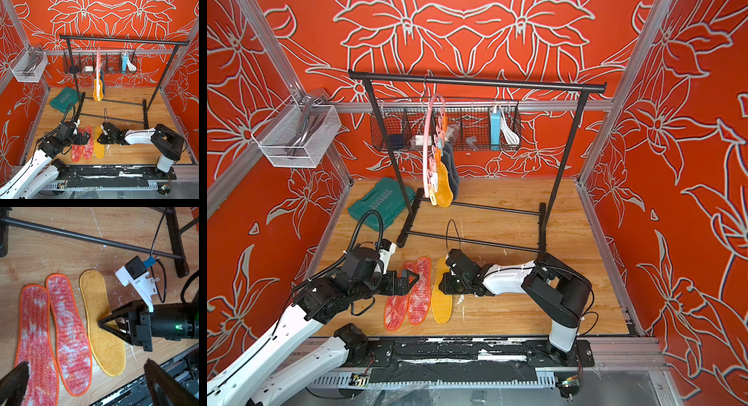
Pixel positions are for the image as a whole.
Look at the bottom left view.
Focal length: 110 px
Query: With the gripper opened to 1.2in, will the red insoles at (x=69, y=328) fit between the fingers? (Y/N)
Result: N
